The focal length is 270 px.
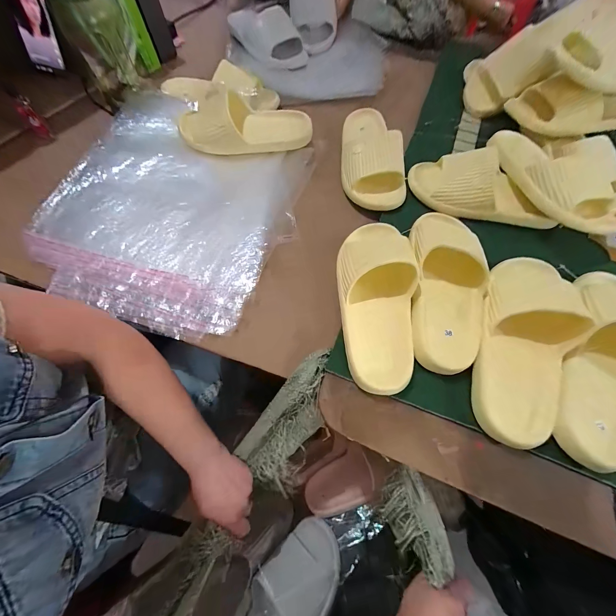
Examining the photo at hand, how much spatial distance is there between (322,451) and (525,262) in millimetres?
533

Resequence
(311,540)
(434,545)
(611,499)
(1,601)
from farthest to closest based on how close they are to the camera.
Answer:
(311,540) → (434,545) → (611,499) → (1,601)

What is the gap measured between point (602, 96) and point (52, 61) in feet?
3.56

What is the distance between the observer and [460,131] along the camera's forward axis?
53.5 cm

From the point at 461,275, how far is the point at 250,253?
0.30 meters

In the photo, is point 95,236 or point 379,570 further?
point 379,570

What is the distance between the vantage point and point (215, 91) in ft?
1.72

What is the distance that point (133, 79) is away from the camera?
0.55m

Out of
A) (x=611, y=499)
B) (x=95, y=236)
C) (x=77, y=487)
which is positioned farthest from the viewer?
(x=95, y=236)

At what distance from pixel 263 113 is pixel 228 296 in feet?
1.21

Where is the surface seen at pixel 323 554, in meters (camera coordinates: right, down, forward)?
(0.029, 0.453, 0.504)

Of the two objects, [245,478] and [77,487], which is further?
[245,478]

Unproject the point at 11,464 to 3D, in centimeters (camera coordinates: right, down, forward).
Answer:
(-19.9, 10.5, 18.4)

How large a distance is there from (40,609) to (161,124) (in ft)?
2.22

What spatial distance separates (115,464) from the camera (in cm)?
38.3

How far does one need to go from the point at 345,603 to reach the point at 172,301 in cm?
62.0

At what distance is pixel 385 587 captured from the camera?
50.7 centimetres

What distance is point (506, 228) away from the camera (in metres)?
0.46

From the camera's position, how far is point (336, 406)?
0.34 m

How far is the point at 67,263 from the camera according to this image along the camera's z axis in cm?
42.3

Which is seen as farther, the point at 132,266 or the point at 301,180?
the point at 301,180

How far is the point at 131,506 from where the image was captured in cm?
38.0

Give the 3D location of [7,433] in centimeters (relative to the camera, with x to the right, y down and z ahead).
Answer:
(-20.6, 8.6, 18.8)
